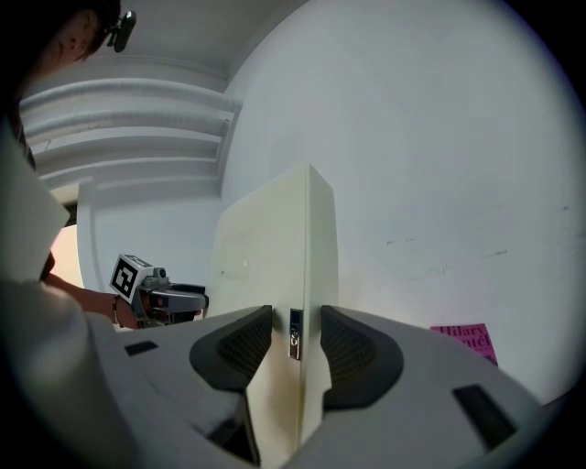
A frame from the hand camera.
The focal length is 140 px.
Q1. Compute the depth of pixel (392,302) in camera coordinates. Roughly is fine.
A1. About 0.33 m.

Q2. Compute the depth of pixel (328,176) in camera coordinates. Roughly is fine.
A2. About 0.41 m.

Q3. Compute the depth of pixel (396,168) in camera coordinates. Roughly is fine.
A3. About 0.28 m.

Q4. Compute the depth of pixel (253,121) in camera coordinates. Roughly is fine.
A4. About 0.61 m.

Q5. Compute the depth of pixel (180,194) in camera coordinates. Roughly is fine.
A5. About 0.82 m.

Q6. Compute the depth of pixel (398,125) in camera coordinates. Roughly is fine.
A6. About 0.24 m.

